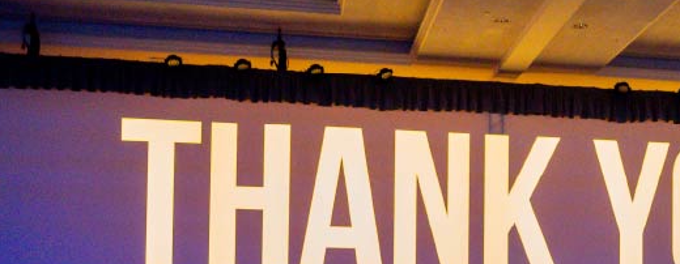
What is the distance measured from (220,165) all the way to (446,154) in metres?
2.26

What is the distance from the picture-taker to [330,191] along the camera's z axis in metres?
13.0

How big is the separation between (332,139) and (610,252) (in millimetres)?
3070

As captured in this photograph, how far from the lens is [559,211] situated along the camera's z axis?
13.3 metres

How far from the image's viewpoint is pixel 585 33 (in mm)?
11618

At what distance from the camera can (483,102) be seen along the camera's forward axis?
519 inches

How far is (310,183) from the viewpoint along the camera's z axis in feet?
42.8

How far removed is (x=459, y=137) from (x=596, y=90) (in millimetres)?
1497

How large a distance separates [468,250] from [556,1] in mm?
3614

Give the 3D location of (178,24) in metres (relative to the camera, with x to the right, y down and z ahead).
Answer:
(-1.53, -1.03, 12.72)

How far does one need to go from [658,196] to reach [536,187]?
4.29 ft

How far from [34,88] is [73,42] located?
570 millimetres

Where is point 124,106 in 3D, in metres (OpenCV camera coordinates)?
(-2.06, -0.24, 12.87)

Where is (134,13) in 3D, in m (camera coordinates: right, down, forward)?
(-1.90, -1.09, 12.42)

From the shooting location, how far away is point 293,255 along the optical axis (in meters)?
12.9

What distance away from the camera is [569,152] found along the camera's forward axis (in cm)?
1337

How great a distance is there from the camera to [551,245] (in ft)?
43.4

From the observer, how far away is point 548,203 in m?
13.3
